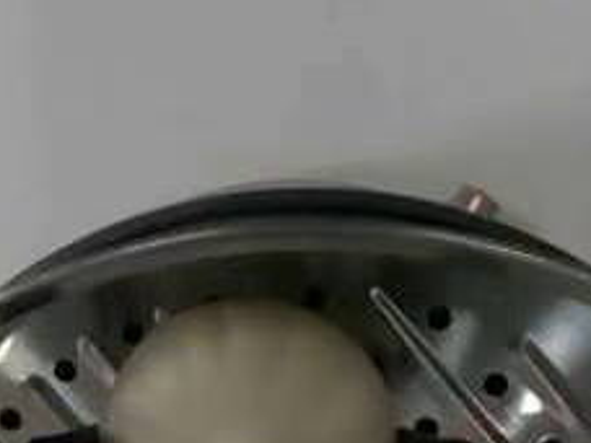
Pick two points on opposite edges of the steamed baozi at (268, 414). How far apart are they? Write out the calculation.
Actual size ≈ 8.1 cm
Edges: (104, 414), (395, 414)
Size in the image = 395 - 104 = 291 px
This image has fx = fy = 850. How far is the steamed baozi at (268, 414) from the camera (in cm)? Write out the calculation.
Depth = focal length × actual size / size in the image = 850 × 8.1 / 291 = 23.7 cm
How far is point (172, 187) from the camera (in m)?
0.387
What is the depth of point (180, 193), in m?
0.387
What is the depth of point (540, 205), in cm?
37.8
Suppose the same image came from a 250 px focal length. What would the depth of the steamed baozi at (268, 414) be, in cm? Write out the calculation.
Depth = focal length × actual size / size in the image = 250 × 8.1 / 291 = 7.0 cm
